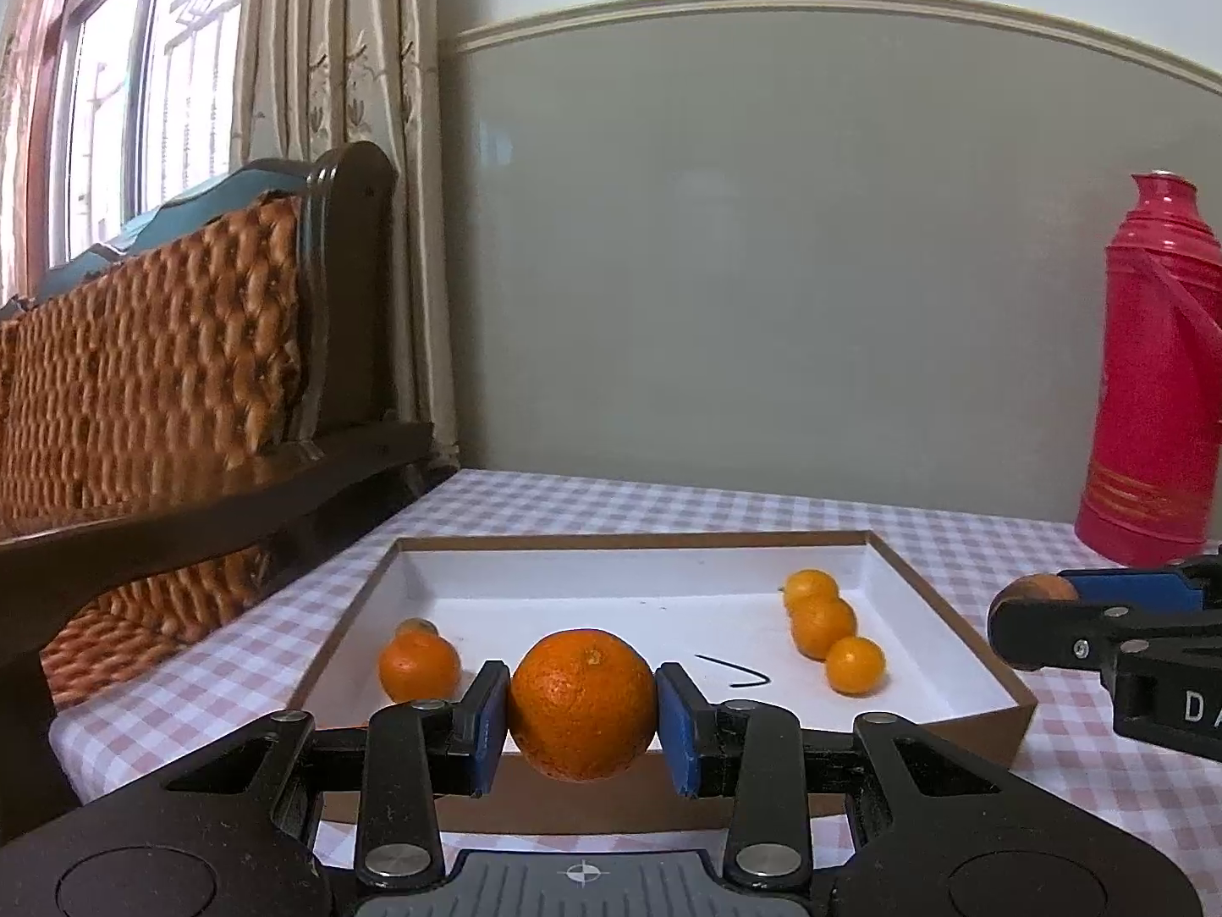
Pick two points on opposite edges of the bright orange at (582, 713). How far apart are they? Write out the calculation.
Actual size ~ 3.5 cm
Endpoints: (582, 629), (582, 781)
Apparent size = 781 - 629 = 152 px
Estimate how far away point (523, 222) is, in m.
0.658
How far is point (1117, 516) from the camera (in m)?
0.422
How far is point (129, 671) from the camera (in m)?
0.572
